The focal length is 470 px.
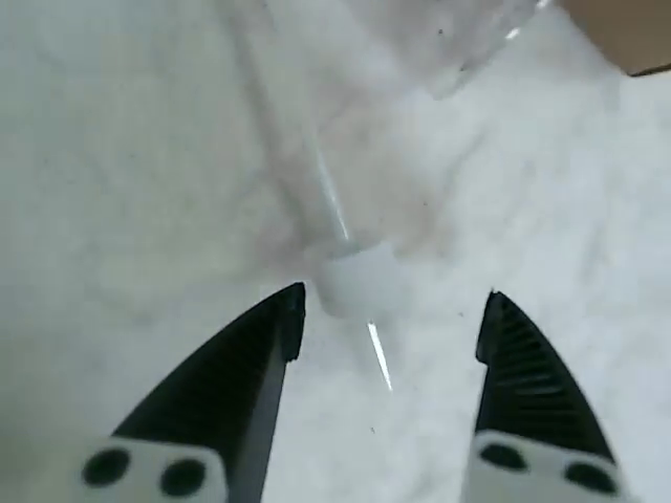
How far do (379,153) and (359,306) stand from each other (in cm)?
5.0

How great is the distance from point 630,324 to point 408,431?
0.284 ft

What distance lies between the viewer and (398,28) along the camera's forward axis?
14.6cm

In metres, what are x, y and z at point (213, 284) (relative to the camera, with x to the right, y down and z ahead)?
(-0.036, 0.013, 0.149)

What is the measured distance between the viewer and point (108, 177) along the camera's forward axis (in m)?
0.142

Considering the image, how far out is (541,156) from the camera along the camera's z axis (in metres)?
0.156

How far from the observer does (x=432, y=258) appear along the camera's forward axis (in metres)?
0.156

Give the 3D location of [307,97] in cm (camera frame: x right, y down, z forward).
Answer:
(-0.7, -4.5, 14.6)

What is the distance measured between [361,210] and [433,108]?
0.128 feet

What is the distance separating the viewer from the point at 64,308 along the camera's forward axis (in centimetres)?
14.5

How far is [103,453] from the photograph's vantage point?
75 millimetres

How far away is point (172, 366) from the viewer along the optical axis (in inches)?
5.99

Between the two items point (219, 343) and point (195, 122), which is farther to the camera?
point (195, 122)

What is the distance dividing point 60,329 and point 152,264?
3.4 centimetres

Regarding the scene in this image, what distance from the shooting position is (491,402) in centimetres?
9.1

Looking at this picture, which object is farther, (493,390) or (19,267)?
(19,267)

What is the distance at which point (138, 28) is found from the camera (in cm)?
14.0

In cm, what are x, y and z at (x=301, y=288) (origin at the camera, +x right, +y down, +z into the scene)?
(-0.8, 1.2, 13.2)

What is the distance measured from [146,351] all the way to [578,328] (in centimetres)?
14.4

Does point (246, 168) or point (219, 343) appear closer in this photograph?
point (219, 343)

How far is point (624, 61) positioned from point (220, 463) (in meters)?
0.163
